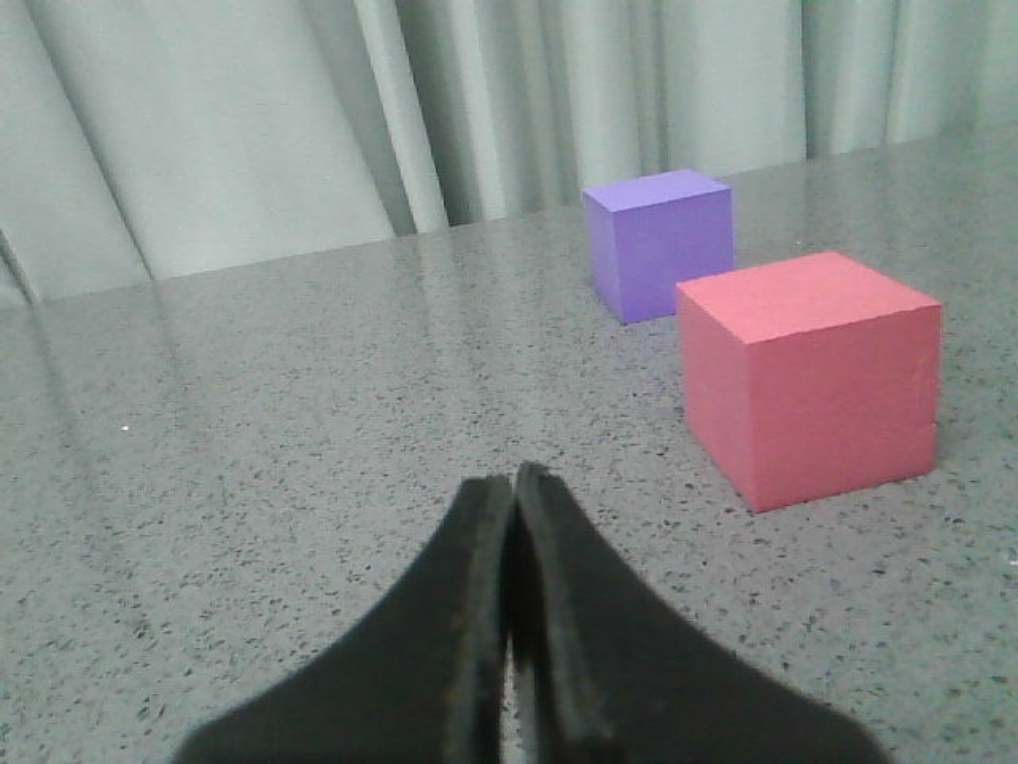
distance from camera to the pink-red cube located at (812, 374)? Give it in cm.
22.7 cm
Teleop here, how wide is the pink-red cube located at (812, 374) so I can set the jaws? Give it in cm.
8.3 cm
